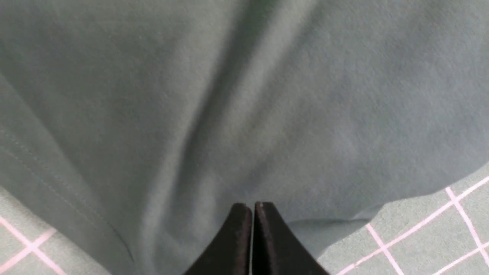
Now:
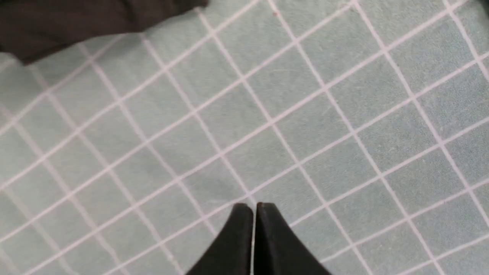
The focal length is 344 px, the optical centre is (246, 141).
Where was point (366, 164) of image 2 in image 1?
hidden
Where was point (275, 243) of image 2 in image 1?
on the gripper
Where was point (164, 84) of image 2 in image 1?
out of view
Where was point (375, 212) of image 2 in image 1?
out of view
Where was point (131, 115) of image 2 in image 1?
out of view
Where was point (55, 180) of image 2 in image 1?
out of view
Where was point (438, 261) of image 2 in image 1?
out of view
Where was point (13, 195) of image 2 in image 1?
out of view
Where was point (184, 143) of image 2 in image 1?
out of view
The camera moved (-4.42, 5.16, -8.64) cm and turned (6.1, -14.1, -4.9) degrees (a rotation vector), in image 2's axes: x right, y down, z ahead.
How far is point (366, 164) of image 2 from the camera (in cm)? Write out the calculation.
Same point in image 1: hidden, so can't triangulate
Depth by eye ≈ 25.8 cm
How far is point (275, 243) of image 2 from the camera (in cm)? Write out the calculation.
Same point in image 1: it moves with the camera, so can't triangulate
Depth by eye ≈ 8.7 cm
